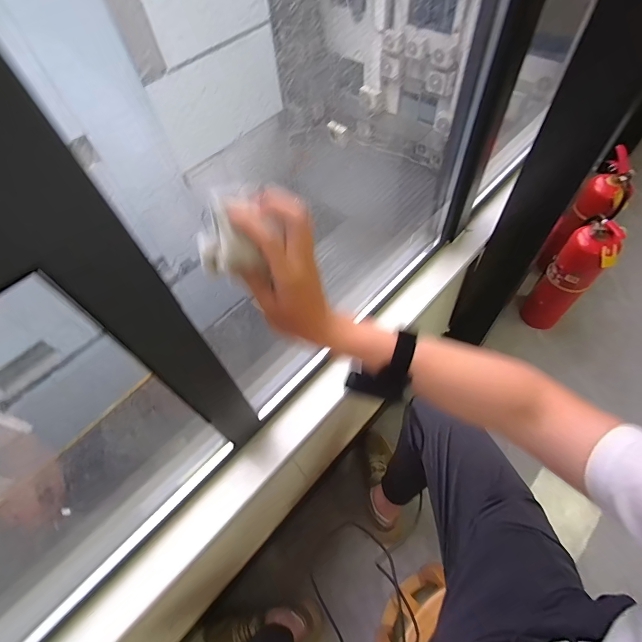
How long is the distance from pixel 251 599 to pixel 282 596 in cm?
9.3

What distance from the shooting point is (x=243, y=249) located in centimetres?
31.8

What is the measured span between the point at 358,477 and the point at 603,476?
99.6cm

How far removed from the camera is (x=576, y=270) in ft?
3.82

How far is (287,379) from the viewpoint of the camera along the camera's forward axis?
687mm

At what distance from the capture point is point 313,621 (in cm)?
86.2

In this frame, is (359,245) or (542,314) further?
(542,314)

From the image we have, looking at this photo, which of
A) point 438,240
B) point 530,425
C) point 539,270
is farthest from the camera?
point 539,270

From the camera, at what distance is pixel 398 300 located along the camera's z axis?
3.367 feet

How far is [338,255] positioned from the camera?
103.7 centimetres

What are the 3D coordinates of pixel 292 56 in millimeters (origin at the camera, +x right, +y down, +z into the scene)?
(-59, -549, 741)

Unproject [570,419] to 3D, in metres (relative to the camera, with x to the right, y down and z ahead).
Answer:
(0.236, 0.093, 0.334)

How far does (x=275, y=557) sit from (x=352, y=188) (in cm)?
105.3

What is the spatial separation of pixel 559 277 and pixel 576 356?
1.055ft

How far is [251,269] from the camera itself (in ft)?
1.07

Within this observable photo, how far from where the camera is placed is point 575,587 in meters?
0.48

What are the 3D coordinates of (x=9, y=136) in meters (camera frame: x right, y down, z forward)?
(-0.175, -0.104, 0.200)

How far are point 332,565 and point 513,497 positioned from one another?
1.864 ft

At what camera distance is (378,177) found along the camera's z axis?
34.94 inches

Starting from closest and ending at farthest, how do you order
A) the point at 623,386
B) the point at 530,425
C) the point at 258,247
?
the point at 258,247, the point at 530,425, the point at 623,386

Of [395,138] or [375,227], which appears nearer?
[395,138]

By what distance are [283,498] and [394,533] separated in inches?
11.87

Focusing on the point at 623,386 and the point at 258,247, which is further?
the point at 623,386
